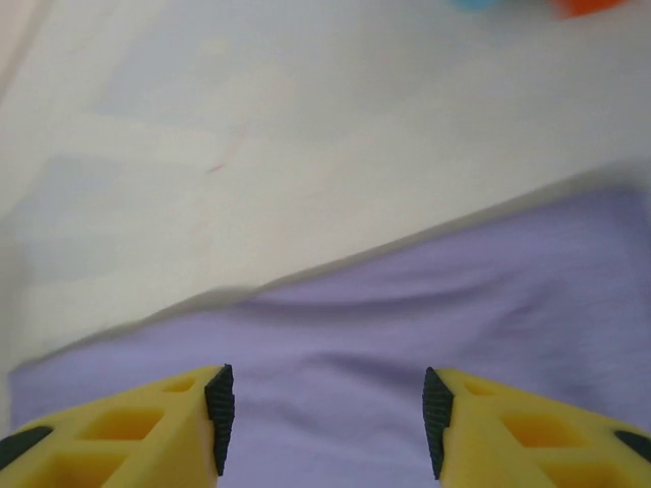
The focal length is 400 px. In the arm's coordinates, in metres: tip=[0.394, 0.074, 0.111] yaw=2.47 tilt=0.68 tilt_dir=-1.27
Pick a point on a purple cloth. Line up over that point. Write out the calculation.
Purple cloth: pixel (458, 295)
Going straight down, the gripper lands at: (452, 302)
Error right in the image ≈ 0.003 m
Error up in the image ≈ 0.003 m
Image right, in the arm's axes = (cos(yaw), sin(yaw)) = (cos(2.47), sin(2.47)) = (-0.783, 0.622)
Image up, in the arm's axes = (-sin(yaw), cos(yaw)) = (-0.622, -0.783)
Move = error right * image right + error up * image up = 0.003 * (-0.783, 0.622) + 0.003 * (-0.622, -0.783) = (-0.004, 0.000) m
Goal = tip + move = (0.394, 0.074) + (-0.004, 0.000) = (0.390, 0.074) m
Length of the move = sqrt((-0.004)^2 + 0.000^2) = 0.004 m
Lined up before moving (within 0.02 m)? 0.004 < 0.02, so yes
